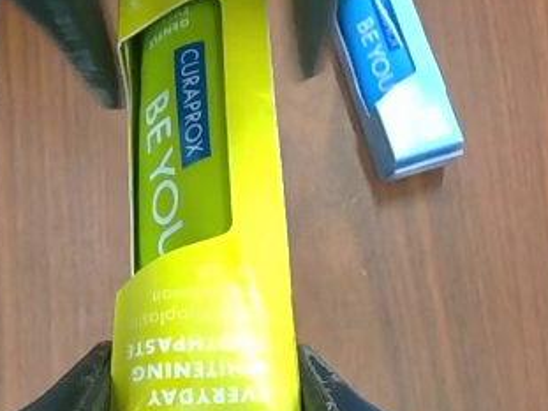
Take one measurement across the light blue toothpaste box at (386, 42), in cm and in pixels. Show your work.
Real size ≈ 4.4 cm
Opposite edges: (340, 59), (423, 30)
Size in the image = √((423 − 340)² + (59 − 30)²) = 88 px
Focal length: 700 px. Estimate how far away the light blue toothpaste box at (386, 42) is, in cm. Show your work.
Distance = focal length × real size ÷ size in the image = 700 × 4.4 ÷ 88 = 35.0 cm
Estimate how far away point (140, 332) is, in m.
0.124
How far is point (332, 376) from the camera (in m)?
0.119
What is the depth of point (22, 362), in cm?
36.4
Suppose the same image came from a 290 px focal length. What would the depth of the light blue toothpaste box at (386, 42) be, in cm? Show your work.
Distance = focal length × real size ÷ size in the image = 290 × 4.4 ÷ 88 = 14.5 cm
